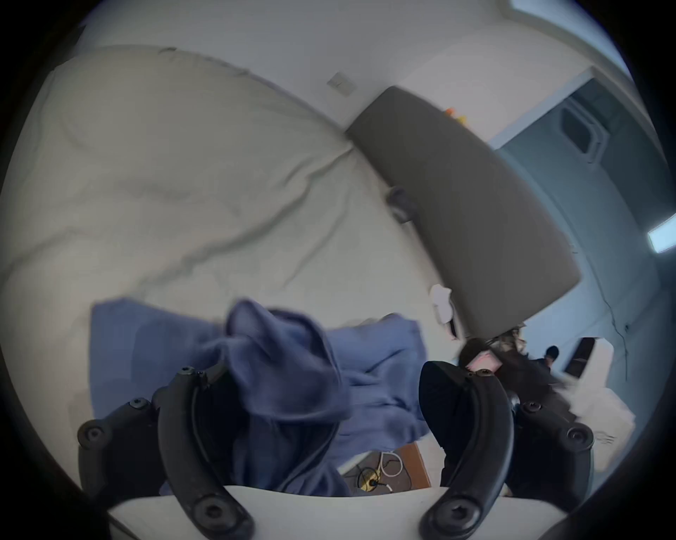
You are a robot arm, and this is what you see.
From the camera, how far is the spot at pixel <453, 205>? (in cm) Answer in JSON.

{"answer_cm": 66.4}

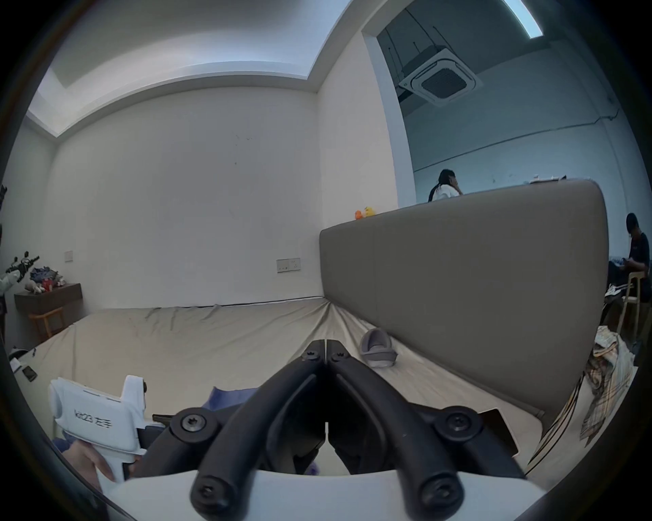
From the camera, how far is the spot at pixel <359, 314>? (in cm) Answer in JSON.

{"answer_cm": 95.6}

